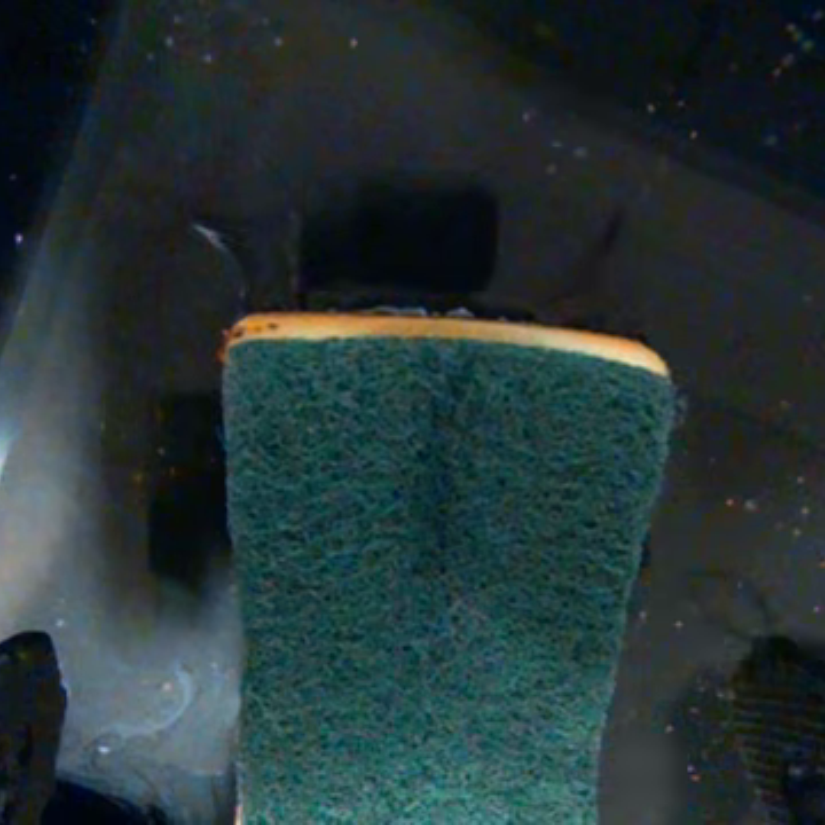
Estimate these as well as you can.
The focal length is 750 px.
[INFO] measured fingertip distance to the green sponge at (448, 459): 3 cm
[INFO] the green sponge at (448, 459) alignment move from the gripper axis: right 1 cm, up 3 cm
